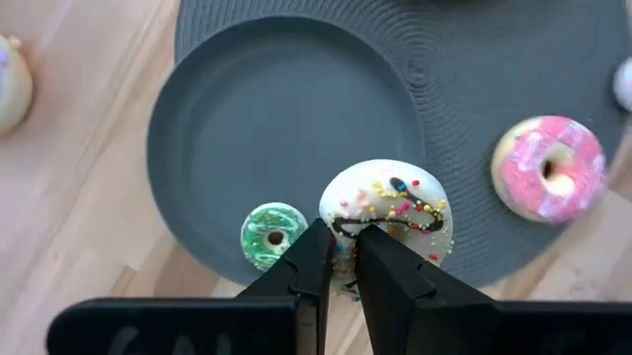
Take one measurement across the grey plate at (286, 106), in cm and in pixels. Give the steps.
Physical span ≈ 19.4 cm
Edges: (160, 208), (379, 56)
Span in the image = √((379 - 160)² + (208 - 56)²) = 267 px
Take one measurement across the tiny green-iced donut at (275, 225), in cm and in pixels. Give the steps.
Physical span ≈ 4.7 cm
Edges: (245, 255), (291, 207)
Span in the image = √((291 - 245)² + (255 - 207)²) = 66 px
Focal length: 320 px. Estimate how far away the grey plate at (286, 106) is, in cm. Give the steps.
Distance from the camera = focal length · physical span / span in the image = 320 · 19.4 / 267 = 23.3 cm
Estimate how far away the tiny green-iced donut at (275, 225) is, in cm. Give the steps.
Distance from the camera = focal length · physical span / span in the image = 320 · 4.7 / 66 = 22.8 cm
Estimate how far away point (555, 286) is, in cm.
27.0
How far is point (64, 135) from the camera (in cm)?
23.0
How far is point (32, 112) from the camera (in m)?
0.228
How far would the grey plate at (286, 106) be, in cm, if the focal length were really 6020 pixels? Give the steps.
Distance from the camera = focal length · physical span / span in the image = 6020 · 19.4 / 267 = 437.4 cm
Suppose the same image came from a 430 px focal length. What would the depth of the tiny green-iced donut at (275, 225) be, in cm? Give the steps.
Distance from the camera = focal length · physical span / span in the image = 430 · 4.7 / 66 = 30.6 cm
